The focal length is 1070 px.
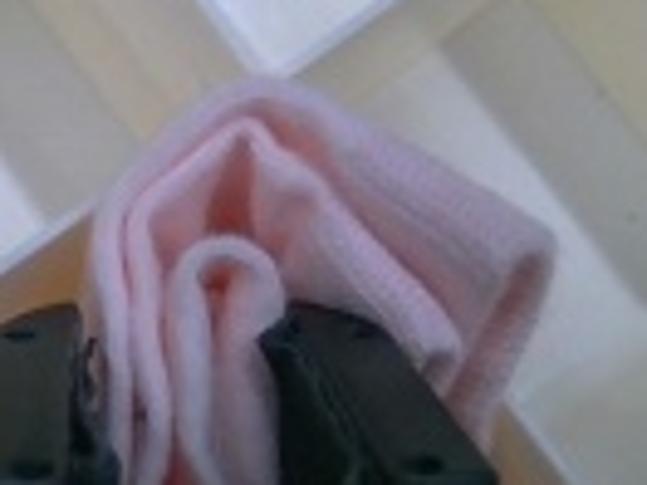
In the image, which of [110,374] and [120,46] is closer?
[110,374]

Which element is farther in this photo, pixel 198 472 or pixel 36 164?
pixel 36 164

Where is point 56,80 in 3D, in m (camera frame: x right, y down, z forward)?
(-0.039, -0.024, 0.152)

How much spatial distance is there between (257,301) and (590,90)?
0.098 m

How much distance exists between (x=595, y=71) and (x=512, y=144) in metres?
0.017

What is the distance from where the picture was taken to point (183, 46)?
12.2 centimetres

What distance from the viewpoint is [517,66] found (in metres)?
0.171

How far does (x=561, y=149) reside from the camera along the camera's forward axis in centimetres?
17.0

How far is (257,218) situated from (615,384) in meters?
0.087

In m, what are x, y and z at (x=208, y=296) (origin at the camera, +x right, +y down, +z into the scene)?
(-0.010, 0.005, 0.090)

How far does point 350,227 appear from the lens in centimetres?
9.4

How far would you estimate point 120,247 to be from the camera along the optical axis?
9.1 cm

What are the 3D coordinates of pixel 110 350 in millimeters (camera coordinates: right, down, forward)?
(-18, 9, 88)

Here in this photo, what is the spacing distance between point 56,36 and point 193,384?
0.084m

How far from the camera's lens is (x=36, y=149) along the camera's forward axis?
0.149 metres

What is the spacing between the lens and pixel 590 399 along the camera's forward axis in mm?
163

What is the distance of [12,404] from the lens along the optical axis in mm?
78

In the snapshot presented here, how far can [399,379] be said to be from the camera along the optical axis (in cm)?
8.5

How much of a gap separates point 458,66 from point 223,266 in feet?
0.287

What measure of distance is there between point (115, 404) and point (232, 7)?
3.53 inches
